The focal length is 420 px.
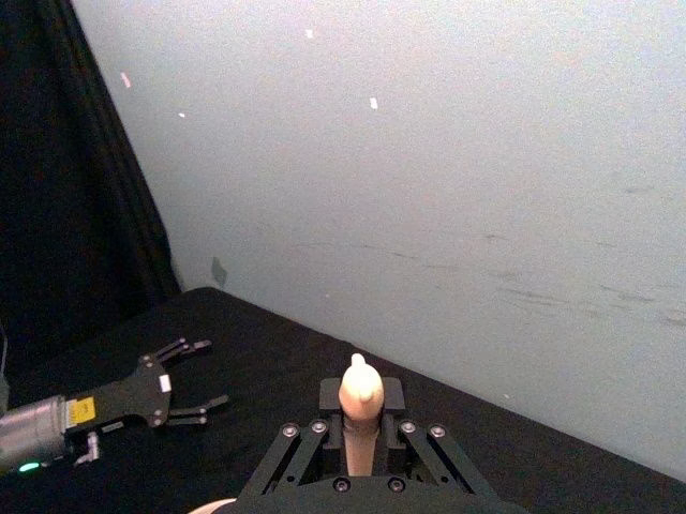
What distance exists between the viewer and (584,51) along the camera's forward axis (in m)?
0.31

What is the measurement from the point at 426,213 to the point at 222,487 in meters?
0.38

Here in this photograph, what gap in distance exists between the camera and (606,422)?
1.401 feet

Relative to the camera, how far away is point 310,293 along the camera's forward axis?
69.5 cm

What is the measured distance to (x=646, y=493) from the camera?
383 millimetres

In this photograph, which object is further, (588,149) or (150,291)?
(150,291)

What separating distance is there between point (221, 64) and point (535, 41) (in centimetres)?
44.3

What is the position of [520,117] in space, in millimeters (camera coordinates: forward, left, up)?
(364, -156, 122)

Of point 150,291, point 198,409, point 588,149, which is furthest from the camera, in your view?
point 150,291

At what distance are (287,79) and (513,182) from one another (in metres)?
0.31

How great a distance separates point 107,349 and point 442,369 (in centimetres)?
60.4

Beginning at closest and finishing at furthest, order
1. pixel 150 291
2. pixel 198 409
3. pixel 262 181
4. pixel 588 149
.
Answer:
pixel 588 149 → pixel 198 409 → pixel 262 181 → pixel 150 291

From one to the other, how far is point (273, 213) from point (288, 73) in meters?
0.22

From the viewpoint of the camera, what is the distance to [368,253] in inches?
22.17

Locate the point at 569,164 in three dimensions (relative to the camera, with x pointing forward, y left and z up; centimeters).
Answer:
(35.2, -19.2, 7.8)

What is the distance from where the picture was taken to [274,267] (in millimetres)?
734

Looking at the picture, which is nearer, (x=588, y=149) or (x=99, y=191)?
(x=588, y=149)

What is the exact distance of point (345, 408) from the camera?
143 mm

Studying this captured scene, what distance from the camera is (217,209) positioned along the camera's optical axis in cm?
79.1

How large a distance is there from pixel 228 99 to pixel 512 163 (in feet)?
1.43

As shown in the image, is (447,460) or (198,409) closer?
(447,460)

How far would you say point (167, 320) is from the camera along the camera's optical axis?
83.0 cm

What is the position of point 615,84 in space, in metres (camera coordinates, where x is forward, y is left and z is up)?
(0.309, -0.203, 0.128)
